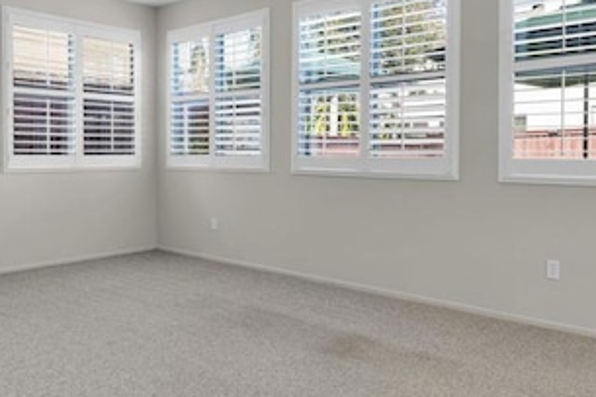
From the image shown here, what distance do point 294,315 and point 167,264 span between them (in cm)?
203

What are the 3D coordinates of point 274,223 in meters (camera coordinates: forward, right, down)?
(5.53, -0.24, 0.23)

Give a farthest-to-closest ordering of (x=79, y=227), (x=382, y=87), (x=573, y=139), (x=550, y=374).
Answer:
(x=79, y=227), (x=382, y=87), (x=573, y=139), (x=550, y=374)

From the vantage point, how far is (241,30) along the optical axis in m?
5.70

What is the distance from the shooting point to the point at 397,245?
4707 millimetres

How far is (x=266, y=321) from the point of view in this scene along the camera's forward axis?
4038 mm

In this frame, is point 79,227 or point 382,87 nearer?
point 382,87

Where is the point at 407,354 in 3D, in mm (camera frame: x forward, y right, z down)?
(3468, 602, 874)

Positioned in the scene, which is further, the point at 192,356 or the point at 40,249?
the point at 40,249

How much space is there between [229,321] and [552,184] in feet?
7.51

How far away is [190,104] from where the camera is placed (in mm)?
6229

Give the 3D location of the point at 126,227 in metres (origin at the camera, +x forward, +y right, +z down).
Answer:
(6.32, -1.89, 0.31)

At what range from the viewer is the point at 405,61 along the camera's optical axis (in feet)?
15.1

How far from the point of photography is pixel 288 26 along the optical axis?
531 centimetres

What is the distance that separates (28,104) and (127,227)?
5.59 feet

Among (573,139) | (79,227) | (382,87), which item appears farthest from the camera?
(79,227)

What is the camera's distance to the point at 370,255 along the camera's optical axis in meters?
4.87

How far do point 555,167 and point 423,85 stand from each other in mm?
1116

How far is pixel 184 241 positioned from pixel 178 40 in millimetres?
2196

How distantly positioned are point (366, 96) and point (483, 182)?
1.18m

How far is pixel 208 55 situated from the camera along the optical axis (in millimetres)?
6009

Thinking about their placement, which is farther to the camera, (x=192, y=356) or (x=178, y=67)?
(x=178, y=67)

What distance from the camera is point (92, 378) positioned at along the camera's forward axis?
297 centimetres
